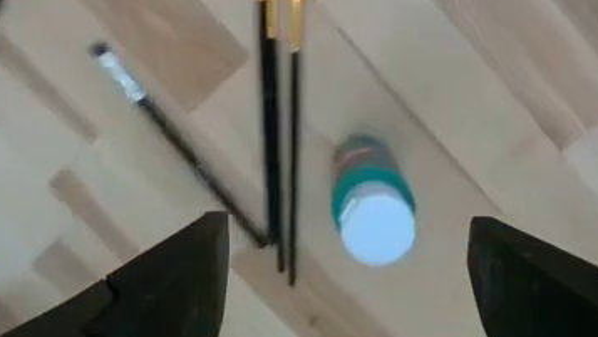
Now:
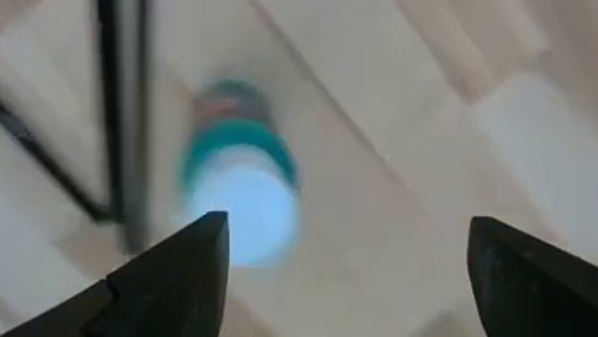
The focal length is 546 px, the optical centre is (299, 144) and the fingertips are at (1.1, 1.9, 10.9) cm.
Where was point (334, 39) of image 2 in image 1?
[441, 98]
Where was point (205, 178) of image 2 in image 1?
[350, 202]
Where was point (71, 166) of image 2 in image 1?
[243, 203]
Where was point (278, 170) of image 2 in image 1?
[401, 198]
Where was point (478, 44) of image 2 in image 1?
[565, 98]
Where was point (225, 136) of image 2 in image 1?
[360, 175]
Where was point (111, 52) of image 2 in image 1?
[272, 117]
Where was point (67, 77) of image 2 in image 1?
[242, 136]
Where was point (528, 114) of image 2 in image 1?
out of view
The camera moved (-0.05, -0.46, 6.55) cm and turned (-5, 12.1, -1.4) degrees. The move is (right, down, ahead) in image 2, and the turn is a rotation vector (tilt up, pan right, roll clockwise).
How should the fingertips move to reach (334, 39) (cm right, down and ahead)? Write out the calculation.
In image 1: (441, 98)
Lens distortion: small
With the camera's turn undone = (441, 98) rotated by (5, -12.1, 1.4) degrees = (325, 54)
Parallax in y = 54 - 39 = 15 px
Pixels from centre = 54 - 144 = -90 px
Depth = (focal length * move down - pixels from centre * move ahead) / parallax = (546 * (-0.46) - (-90) * 6.55) / 15 = (-251.16 - (-589.5)) / 15 = 338.34 / 15 = 22.6 cm
Right of the camera = (x - centre x) * depth / focal length = (334 - 299) * 22.6 / 546 = 1.4 cm
Down from the camera = (y - centre y) * depth / focal length = (39 - 144) * 22.6 / 546 = -4.3 cm
From the fingertips = (right, down, depth) - fingertips = (1.4, -4.3, 22.6) - (1.1, 1.9, 10.9) = (0.3, -6.2, 11.7) cm
Between the fingers? no
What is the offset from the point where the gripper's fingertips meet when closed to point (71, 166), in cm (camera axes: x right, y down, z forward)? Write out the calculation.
In image 1: (243, 203)
Lens distortion: small
With the camera's turn undone = (243, 203) rotated by (5, -12.1, 1.4) degrees = (122, 154)
Parallax in x = 122 - 71 = 51 px
Pixels from centre = 122 - 299 = -177 px
Depth = (focal length * move right - pixels from centre * move ahead) / parallax = (546 * (-0.05) - (-177) * 6.55) / 51 = (-27.3 - (-1159.35)) / 51 = 1132.05 / 51 = 22.2 cm
Right of the camera = (x - centre x) * depth / focal length = (71 - 299) * 22.2 / 546 = -9.3 cm
Down from the camera = (y - centre y) * depth / focal length = (166 - 144) * 22.2 / 546 = 0.9 cm
From the fingertips = (right, down, depth) - fingertips = (-9.3, 0.9, 22.2) - (1.1, 1.9, 10.9) = (-10.4, -1.0, 11.3) cm
Between the fingers? no
